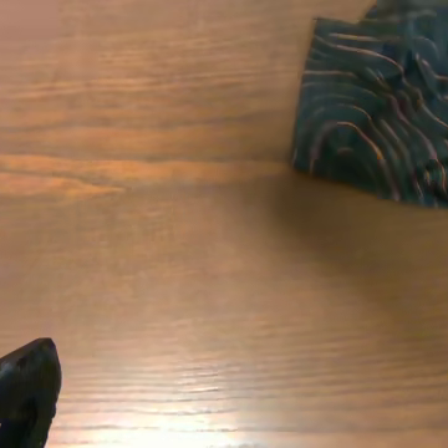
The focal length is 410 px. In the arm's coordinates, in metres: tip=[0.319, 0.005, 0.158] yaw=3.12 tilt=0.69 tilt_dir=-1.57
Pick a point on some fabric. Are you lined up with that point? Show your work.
Fabric: pixel (427, 126)
Spot straight below the gripper: (260, 346)
Offset right in the picture ≈ 0.116 m
Offset up in the picture ≈ 0.147 m
Picture right, in the arm's axes = (cos(yaw), sin(yaw)) = (cos(3.12), sin(3.12)) = (-1.000, 0.022)
Picture up, in the arm's axes = (-sin(yaw), cos(yaw)) = (-0.022, -1.000)
Move = offset right × picture right + offset up × picture up = 0.116 × (-1.000, 0.022) + 0.147 × (-0.022, -1.000) = (-0.119, -0.144) m
New position = tip + move = (0.319, 0.005) + (-0.119, -0.144) = (0.200, -0.139) m
Length of the move = √((-0.119)² + (-0.144)²) = 0.187 m
Lined up (within 0.02 m)? 0.187 ≥ 0.02, so no
